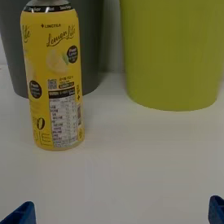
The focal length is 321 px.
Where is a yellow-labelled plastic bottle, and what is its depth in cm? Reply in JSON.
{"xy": [53, 68], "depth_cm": 34.2}
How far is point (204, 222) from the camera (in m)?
0.28
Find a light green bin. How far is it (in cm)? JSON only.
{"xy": [180, 29], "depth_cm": 44.1}
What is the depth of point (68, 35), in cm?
33.6
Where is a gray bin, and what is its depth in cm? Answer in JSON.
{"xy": [89, 9], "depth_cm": 49.4}
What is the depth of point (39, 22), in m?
0.32
